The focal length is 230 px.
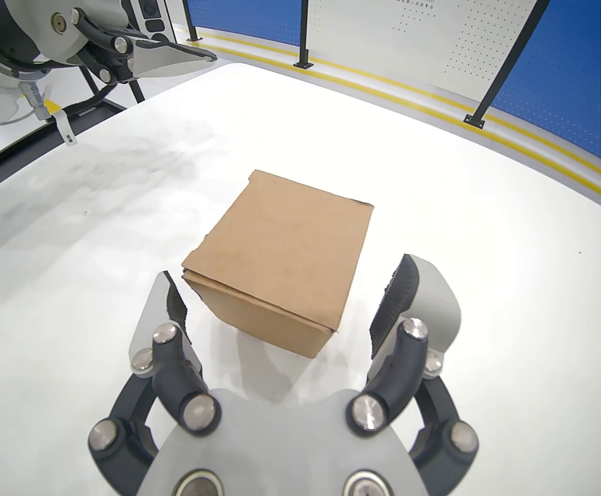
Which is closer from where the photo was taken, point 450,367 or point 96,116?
point 450,367

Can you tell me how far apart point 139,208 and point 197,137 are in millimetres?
143

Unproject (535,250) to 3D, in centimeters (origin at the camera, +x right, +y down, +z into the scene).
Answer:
(26.9, 0.4, 23.2)

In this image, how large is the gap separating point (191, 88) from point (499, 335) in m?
0.581

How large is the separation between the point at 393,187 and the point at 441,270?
0.387ft

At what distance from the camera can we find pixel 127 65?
173 mm

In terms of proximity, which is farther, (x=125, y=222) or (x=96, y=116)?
(x=96, y=116)

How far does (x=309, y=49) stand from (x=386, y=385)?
2494 mm

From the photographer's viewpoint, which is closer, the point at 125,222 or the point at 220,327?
the point at 220,327

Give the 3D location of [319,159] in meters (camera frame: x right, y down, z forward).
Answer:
(0.035, -0.117, 0.307)

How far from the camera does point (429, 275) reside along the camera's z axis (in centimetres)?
8.5

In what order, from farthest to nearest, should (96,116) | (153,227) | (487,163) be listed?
(96,116) > (487,163) > (153,227)

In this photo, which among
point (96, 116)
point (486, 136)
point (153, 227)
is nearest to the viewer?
point (153, 227)

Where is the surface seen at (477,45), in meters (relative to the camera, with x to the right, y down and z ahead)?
(1.147, -1.249, 1.247)

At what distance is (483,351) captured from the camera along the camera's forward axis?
6.93 inches

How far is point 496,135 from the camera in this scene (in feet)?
4.571

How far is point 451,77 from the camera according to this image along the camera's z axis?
144.5cm

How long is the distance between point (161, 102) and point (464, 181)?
0.500 m

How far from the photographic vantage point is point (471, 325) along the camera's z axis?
0.615 feet

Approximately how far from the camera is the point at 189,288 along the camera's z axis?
0.658ft

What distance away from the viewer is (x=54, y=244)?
0.727ft

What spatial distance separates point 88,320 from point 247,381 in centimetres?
14.5

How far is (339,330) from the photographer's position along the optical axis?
185 mm
